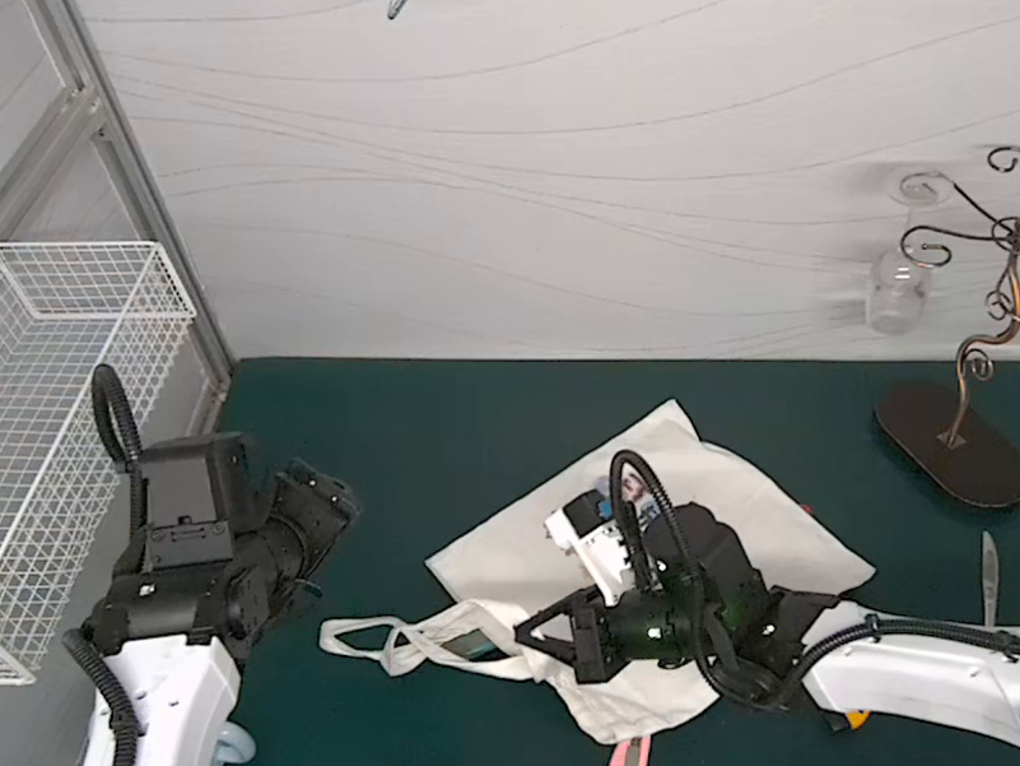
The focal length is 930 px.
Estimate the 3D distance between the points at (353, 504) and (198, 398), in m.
0.616
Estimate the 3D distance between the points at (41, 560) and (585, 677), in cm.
38.9
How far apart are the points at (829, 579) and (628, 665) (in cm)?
31.7
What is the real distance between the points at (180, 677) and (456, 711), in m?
0.395
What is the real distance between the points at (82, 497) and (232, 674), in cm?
21.6
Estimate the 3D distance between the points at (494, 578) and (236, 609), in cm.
48.3
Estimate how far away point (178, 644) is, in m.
0.515
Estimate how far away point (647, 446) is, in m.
1.127
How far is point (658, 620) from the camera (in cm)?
73.2
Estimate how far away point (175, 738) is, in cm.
47.5
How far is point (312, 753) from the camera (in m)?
0.885
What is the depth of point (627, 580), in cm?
77.6
